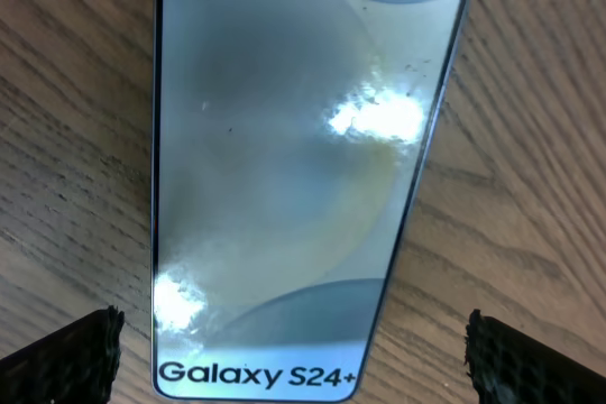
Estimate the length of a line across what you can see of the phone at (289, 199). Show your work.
Actual size ≈ 7.6 cm
Opposite edges: (152, 197), (412, 201)
Apparent size = √((412 − 152)² + (201 − 197)²) = 260 px
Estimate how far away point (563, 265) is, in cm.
13.9
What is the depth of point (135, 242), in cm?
11.7
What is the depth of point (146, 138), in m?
0.10
